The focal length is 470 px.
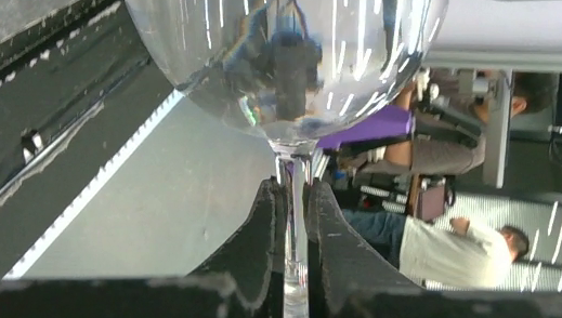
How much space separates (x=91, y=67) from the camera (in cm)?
39.6

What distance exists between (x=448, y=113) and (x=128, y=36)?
120.8 cm

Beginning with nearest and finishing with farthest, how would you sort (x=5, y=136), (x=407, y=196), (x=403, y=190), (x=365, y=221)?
(x=5, y=136), (x=365, y=221), (x=407, y=196), (x=403, y=190)

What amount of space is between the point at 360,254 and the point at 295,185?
1.71 inches

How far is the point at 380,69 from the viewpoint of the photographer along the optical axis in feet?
0.342

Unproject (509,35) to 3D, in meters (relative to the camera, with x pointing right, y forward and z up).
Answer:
(0.389, 0.763, 0.211)

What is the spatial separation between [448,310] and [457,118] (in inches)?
59.54

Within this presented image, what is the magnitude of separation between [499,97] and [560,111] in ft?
0.460

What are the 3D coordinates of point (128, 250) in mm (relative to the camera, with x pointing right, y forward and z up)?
(-146, 467, -87)

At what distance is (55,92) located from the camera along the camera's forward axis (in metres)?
0.367

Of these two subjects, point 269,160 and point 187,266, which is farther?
point 269,160

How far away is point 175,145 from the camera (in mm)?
522

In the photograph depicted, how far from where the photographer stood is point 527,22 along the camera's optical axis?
29.18 inches

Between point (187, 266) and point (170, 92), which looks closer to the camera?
point (170, 92)

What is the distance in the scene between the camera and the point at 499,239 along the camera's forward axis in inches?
106.08

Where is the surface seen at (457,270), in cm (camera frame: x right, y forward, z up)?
(101.1, 267.5, -63.8)

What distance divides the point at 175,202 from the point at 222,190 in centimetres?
10.9

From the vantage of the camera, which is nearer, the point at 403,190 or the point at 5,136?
the point at 5,136

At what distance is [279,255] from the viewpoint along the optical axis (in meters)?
0.086

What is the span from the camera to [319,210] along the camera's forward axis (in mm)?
108

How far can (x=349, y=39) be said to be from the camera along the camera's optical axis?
0.100 m

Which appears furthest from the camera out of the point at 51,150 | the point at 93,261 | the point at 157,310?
the point at 93,261

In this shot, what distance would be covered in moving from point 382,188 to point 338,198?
0.883m
